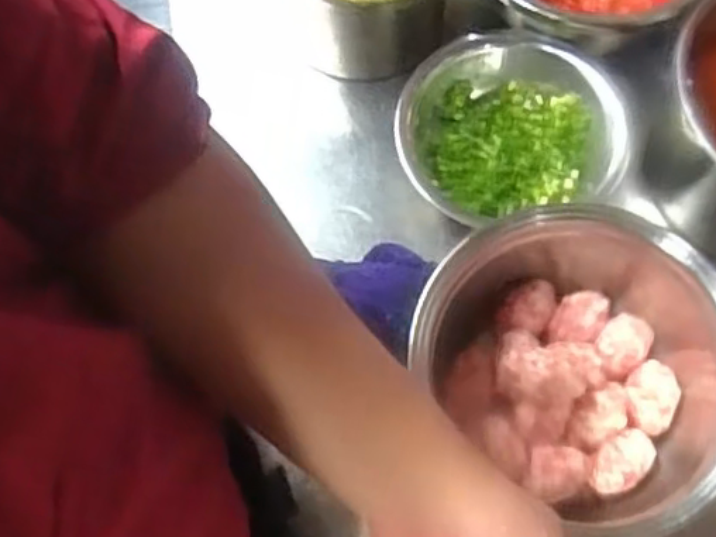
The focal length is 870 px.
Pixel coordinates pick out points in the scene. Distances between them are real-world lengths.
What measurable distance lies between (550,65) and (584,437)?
29.2cm

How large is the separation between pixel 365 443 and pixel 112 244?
13.9cm

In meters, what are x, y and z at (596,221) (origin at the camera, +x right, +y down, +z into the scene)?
(0.161, -0.031, 0.571)

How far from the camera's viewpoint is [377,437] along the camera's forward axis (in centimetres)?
38.9

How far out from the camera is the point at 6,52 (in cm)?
28.4

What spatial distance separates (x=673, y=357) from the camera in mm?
616

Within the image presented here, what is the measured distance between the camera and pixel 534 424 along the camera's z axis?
589 millimetres

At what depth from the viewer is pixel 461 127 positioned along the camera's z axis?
0.688 meters

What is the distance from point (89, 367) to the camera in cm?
28.9

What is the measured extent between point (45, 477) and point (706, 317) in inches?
19.30

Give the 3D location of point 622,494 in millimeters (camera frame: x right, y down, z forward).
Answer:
(178, 152, 569)

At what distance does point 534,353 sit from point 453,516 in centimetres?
20.0

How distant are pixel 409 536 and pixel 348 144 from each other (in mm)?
378

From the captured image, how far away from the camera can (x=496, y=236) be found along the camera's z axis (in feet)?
1.875

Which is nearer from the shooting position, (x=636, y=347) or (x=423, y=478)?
(x=423, y=478)

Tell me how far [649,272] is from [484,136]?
0.169m

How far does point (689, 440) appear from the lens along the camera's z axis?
585mm

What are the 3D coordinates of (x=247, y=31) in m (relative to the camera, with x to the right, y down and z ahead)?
(-0.217, -0.474, 1.771)

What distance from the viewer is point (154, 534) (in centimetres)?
31.6
